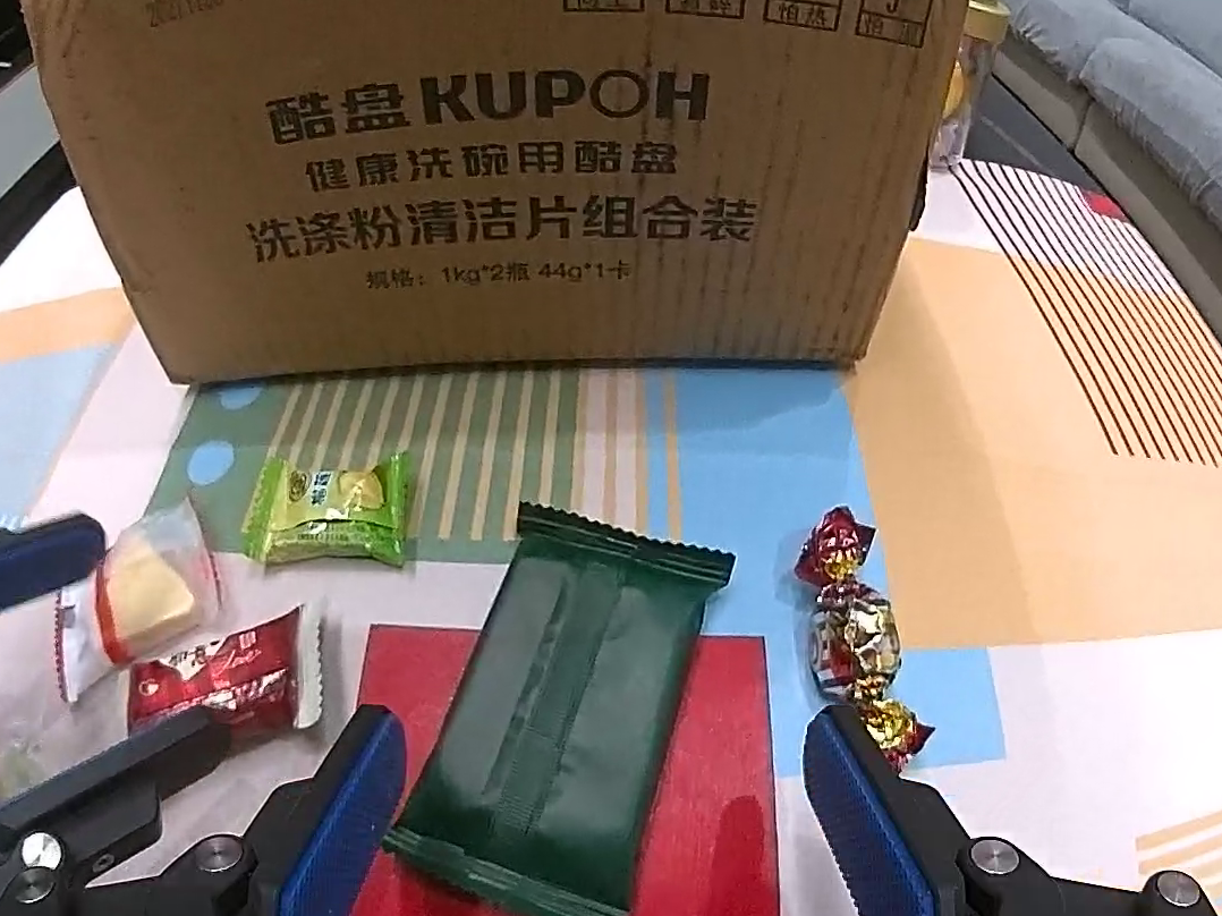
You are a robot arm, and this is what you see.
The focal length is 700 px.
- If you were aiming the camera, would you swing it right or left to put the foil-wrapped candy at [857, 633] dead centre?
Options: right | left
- right
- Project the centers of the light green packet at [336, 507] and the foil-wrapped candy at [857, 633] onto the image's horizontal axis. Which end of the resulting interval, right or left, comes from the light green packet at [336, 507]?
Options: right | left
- left
